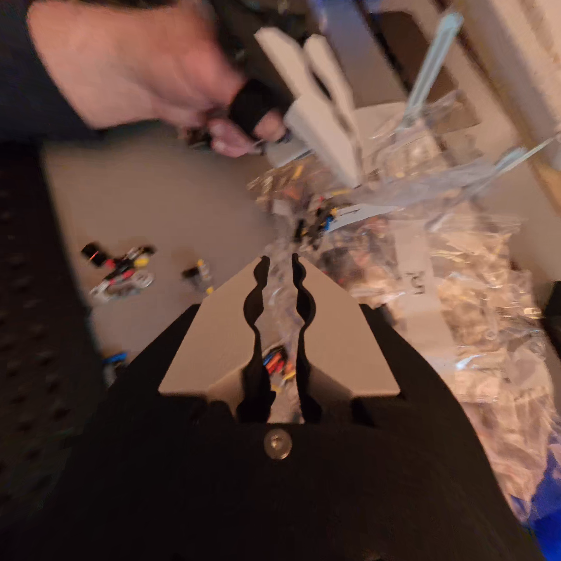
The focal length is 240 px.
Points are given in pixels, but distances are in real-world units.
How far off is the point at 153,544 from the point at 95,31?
0.266m

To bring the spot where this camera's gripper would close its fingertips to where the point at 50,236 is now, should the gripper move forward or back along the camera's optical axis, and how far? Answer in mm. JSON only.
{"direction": "forward", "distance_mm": 67}

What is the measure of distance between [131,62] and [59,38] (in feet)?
0.162

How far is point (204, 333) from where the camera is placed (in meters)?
0.080

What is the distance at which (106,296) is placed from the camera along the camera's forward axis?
0.224 meters

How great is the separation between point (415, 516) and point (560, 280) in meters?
0.497

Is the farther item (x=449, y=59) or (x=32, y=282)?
(x=449, y=59)

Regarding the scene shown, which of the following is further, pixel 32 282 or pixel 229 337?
pixel 32 282

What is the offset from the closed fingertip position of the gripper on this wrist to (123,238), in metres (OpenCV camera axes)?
(-0.165, -0.029, 0.093)

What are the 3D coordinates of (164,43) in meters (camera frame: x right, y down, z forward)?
(-0.075, -0.154, 0.153)

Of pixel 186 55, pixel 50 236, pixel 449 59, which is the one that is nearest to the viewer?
pixel 186 55

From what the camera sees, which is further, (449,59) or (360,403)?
(449,59)

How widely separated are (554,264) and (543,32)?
344mm

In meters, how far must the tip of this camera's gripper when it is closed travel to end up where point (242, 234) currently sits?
0.133

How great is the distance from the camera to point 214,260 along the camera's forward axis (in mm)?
259

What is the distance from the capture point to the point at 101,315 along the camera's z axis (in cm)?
22.6

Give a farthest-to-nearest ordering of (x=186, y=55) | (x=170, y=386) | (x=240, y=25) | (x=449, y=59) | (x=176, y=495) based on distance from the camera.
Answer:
(x=449, y=59)
(x=186, y=55)
(x=240, y=25)
(x=170, y=386)
(x=176, y=495)

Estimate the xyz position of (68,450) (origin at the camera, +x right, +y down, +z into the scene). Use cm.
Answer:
(-16.3, 13.1, 18.1)

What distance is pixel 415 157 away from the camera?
34.2 centimetres

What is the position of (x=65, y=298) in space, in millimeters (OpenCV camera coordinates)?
(-190, 16, 208)

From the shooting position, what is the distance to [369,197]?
228mm

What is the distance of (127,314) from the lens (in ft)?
0.756

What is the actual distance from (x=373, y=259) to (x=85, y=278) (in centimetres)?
29.5

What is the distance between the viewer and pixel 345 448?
0.049 metres

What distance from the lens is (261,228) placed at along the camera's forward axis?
27.8cm

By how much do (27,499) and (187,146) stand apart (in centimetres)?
34.6

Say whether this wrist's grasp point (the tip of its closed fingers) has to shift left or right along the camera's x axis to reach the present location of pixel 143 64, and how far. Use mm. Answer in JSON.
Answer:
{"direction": "left", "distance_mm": 96}
